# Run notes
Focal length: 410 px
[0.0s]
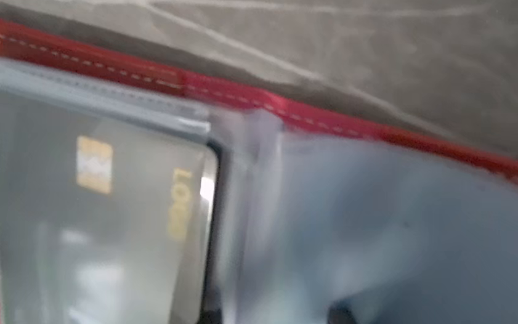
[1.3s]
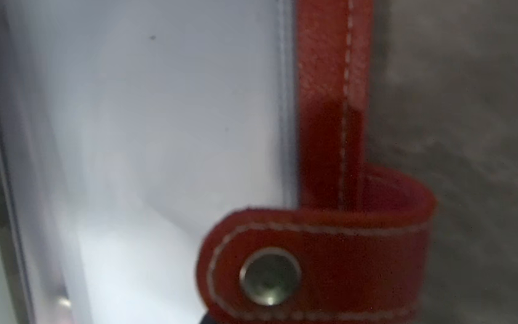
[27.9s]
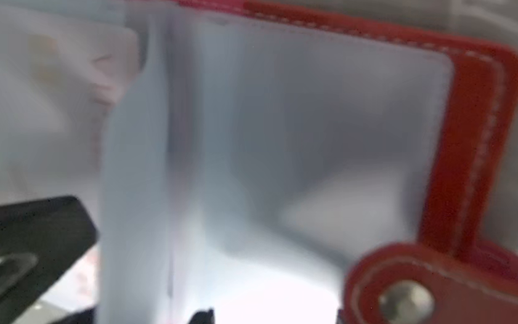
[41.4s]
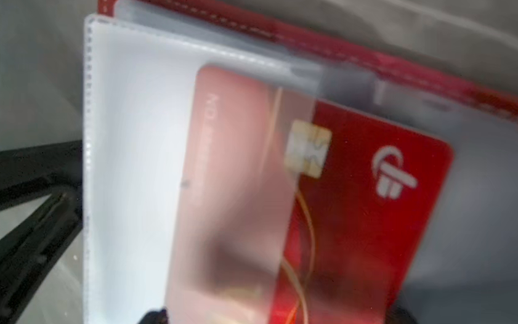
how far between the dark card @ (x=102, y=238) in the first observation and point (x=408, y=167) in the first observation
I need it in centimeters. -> 7.4 cm.
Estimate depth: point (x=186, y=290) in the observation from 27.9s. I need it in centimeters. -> 12.9 cm.
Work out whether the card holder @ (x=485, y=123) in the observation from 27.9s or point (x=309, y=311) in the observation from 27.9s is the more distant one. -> Point (x=309, y=311) in the observation from 27.9s.
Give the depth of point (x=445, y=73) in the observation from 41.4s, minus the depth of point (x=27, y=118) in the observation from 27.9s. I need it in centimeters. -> -4.8 cm.
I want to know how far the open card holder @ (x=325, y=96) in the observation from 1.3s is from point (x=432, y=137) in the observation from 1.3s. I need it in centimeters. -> 2.2 cm.
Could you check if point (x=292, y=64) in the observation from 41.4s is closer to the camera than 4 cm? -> No.
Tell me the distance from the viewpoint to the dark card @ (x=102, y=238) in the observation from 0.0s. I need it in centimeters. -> 10.7 cm.
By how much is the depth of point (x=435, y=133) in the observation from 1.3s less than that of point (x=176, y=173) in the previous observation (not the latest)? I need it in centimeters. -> 3.5 cm.
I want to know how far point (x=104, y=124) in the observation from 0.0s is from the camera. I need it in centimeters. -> 9.5 cm.
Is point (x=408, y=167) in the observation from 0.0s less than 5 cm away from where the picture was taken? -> No.
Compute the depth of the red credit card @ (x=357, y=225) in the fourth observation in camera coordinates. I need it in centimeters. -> 9.5 cm.
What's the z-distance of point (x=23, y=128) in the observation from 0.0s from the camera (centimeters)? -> 10.1 cm.
